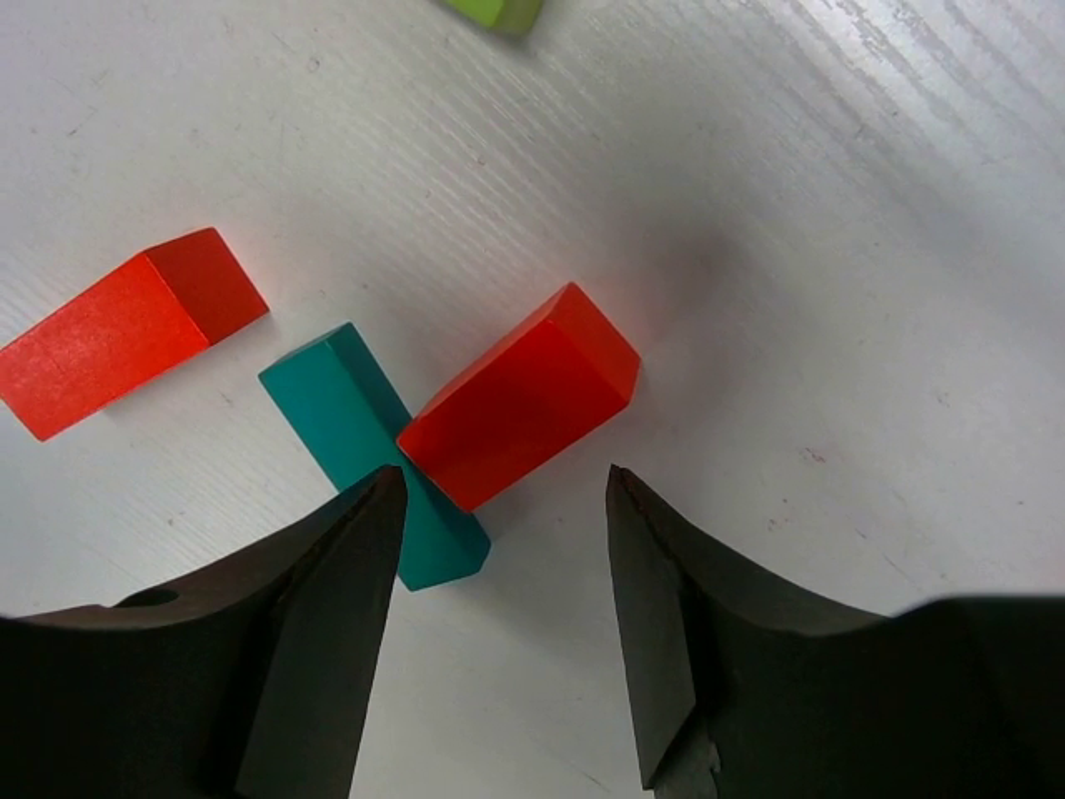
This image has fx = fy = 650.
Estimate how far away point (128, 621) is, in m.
0.060
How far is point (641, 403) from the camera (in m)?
0.157
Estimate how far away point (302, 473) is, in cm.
19.6
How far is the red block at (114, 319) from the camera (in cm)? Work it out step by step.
Physical size ≈ 2.4 cm
Opposite edges: (95, 285), (149, 379)
Size in pixels = √((149 − 95)² + (379 − 285)²) = 108 px
Distance = focal length × physical size / size in pixels = 650 × 2.4 / 108 = 14.4 cm
